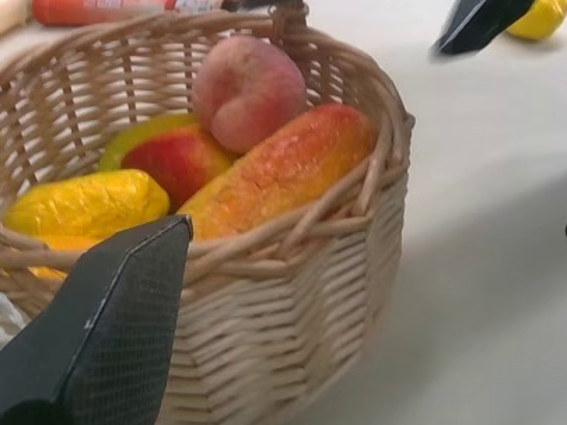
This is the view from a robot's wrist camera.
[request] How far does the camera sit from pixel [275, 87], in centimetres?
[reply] Approximately 23.1 cm.
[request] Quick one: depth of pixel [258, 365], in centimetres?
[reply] I'd estimate 16.6 cm.
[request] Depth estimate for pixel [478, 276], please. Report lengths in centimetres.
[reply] It's 25.0 cm away.
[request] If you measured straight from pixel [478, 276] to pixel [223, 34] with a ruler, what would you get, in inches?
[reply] It's about 6.7 in.
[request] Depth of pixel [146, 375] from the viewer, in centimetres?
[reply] Approximately 7.8 cm.
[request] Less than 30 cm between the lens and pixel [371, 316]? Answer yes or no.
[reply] Yes.
